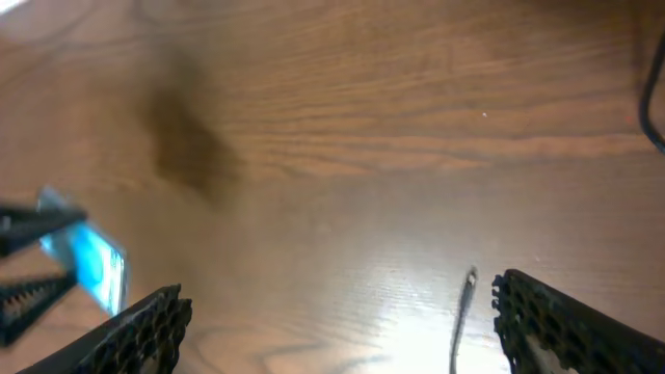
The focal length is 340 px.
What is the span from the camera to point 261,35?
38.1 centimetres

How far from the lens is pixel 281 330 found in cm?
38.8

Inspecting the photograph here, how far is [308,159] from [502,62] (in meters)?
0.20

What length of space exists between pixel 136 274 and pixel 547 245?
52.3cm

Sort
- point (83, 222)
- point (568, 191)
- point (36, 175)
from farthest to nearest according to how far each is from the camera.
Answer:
point (36, 175) → point (83, 222) → point (568, 191)

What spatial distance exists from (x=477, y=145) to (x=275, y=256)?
0.24 m

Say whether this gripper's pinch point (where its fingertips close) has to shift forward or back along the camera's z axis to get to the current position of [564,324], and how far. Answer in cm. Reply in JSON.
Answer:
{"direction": "back", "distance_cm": 2.8}

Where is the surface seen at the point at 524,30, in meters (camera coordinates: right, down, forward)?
(0.157, -0.124, 0.269)

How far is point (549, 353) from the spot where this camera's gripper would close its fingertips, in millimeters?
52

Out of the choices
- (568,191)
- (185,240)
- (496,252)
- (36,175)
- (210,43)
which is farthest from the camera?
(36,175)

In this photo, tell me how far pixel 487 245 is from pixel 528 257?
0.03 m

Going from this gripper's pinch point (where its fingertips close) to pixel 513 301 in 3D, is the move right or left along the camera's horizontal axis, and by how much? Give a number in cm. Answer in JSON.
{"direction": "right", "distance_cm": 4.6}

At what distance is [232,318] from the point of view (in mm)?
420

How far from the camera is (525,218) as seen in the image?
10.81 inches

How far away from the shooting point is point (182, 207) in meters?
0.45

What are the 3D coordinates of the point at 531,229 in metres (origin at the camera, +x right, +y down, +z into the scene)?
(0.165, 0.036, 0.273)

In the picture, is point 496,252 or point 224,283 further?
point 224,283

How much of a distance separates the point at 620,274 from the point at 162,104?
52.2 cm

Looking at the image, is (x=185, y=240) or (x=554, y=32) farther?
(x=185, y=240)

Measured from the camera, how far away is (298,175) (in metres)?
0.37

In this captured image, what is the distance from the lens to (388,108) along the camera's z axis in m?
0.32

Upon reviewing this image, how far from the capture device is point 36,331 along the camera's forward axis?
639 mm

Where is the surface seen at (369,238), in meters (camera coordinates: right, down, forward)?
(0.040, 0.053, 0.335)

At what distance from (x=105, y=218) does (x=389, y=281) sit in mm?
458

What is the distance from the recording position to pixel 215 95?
16.35 inches

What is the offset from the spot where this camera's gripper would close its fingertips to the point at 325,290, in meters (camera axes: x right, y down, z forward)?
(-0.004, 0.077, 0.264)

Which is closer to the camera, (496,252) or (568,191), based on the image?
(568,191)
